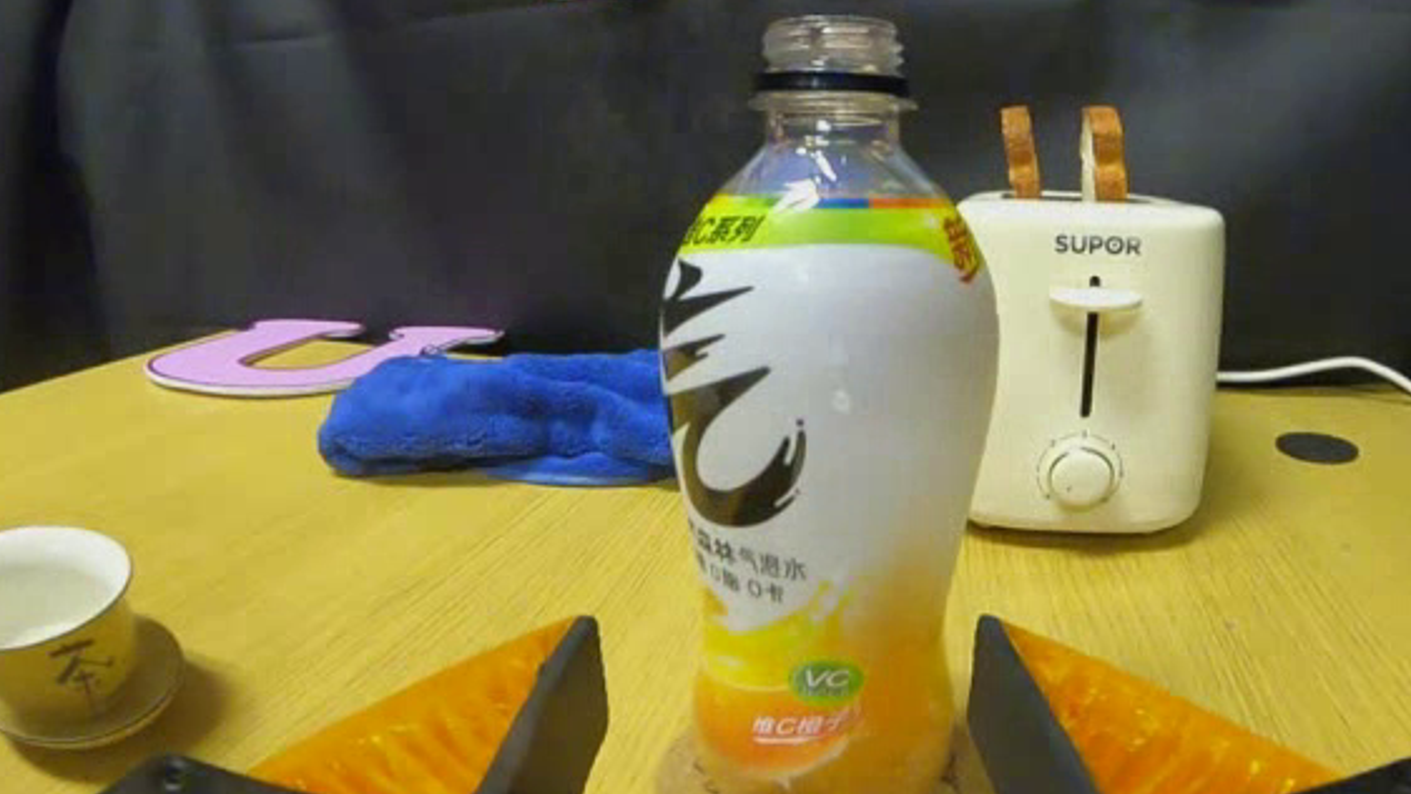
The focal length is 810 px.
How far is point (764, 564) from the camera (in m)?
0.134
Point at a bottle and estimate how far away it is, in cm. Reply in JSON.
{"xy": [824, 290], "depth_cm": 12.5}
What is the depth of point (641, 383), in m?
0.472
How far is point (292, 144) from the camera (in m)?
0.750
